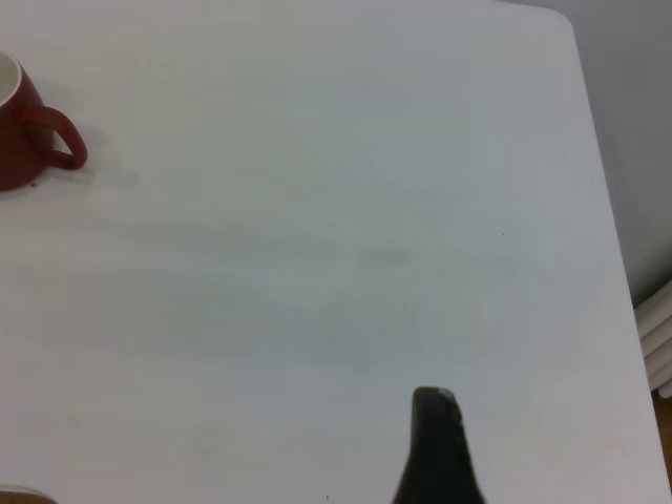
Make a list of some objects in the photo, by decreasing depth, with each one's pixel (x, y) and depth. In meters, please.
white radiator: [654, 315]; 1.233 m
red mug: [27, 126]; 0.490 m

